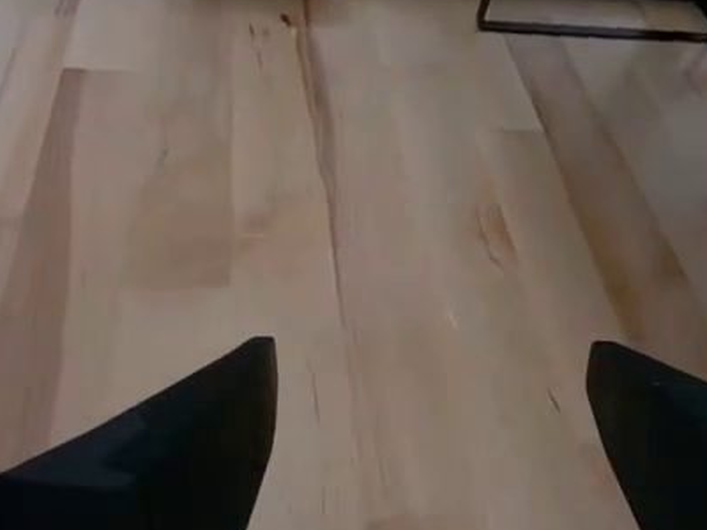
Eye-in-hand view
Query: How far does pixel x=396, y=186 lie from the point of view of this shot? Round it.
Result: 13 inches
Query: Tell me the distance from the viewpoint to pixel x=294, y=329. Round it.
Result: 10 inches
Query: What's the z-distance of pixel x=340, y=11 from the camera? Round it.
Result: 17 inches
